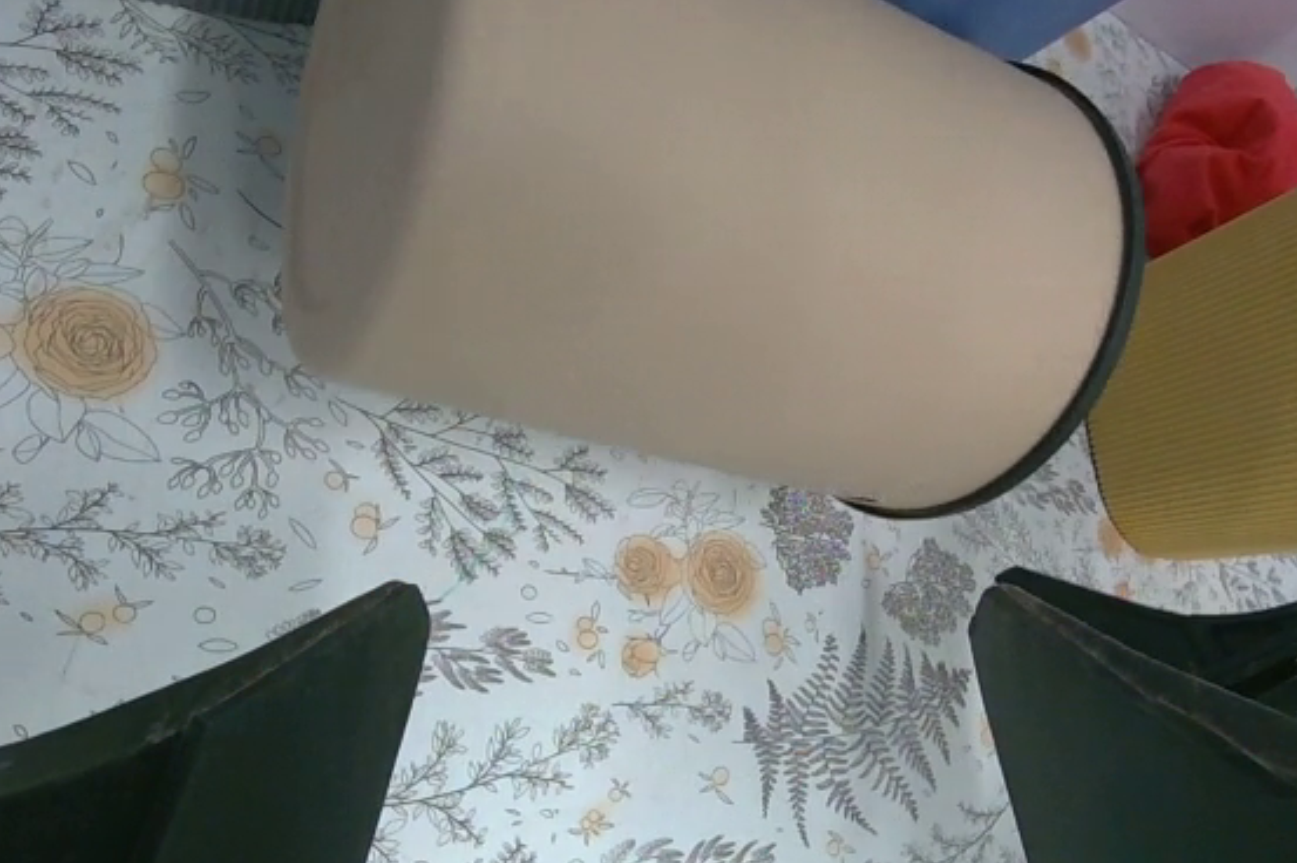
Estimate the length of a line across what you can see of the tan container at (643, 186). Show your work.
Real span ≈ 25.6 cm
Edge pixels: (303, 93), (1131, 291)
Span in the image = √((1131 - 303)² + (291 - 93)²) = 851 px
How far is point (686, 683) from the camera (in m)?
0.405
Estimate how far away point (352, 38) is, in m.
0.226
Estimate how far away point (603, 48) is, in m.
0.199
